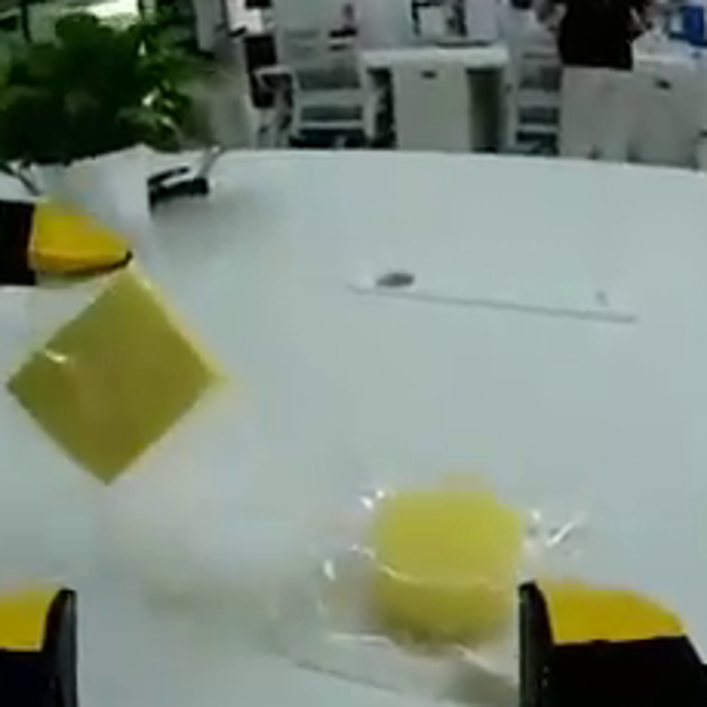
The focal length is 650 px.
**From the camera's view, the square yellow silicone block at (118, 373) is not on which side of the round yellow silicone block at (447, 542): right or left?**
right

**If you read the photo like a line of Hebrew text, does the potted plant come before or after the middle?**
after

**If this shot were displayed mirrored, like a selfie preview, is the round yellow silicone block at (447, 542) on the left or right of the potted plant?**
left

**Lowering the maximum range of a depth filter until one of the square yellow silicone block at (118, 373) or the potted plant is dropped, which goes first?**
the potted plant

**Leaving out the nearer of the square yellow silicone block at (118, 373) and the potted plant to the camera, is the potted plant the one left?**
yes

